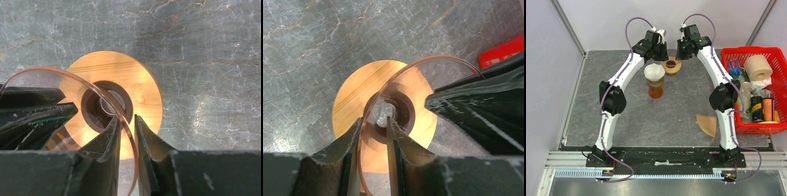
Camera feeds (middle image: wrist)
Projected onto the approach axis, the distance from the fingertips to the round wooden collar located at [352, 94] comes to 1.3 inches.
Centering the tool tip on the round wooden collar located at [352, 94] calls for a sideways translation of 0.9 inches to the left.
